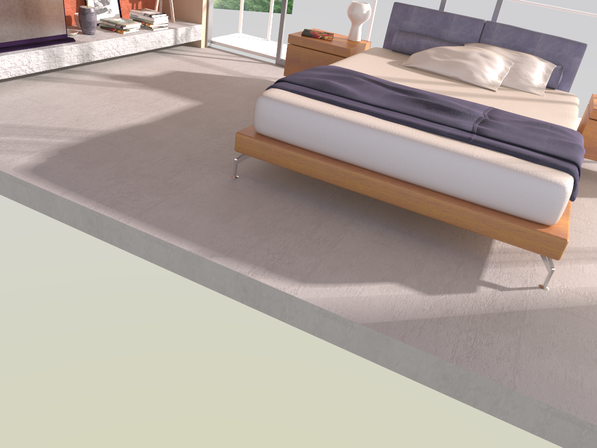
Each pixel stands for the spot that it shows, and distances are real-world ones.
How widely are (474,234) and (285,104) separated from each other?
4.55 ft

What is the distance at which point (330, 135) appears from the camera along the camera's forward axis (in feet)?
9.73

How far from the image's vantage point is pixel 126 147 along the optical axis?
139 inches

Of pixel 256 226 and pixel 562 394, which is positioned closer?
pixel 562 394

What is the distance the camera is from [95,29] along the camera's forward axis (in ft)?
16.3

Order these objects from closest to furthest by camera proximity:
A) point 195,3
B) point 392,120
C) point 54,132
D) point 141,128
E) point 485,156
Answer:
1. point 485,156
2. point 392,120
3. point 54,132
4. point 141,128
5. point 195,3

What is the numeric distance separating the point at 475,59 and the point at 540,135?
1349 millimetres

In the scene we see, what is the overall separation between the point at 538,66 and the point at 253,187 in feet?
8.62

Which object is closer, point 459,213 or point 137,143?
point 459,213

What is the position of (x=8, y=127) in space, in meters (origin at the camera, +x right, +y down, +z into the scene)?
(-1.99, -0.66, 3.55)

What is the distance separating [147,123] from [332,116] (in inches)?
66.5

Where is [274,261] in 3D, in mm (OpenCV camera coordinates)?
(-122, 187, 2611)

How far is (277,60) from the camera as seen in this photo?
6.00m

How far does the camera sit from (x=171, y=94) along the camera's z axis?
181 inches

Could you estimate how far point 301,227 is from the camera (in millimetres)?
2936

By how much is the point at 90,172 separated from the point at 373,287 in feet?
6.09

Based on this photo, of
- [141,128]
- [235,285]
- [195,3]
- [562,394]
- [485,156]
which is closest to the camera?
[562,394]

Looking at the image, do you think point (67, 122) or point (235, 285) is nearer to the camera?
point (235, 285)

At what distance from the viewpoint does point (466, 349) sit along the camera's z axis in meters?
2.24

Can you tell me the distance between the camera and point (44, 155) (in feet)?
10.7

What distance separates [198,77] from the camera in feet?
17.0

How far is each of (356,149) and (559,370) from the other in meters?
1.49

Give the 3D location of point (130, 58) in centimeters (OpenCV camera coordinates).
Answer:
(-177, -174, 544)
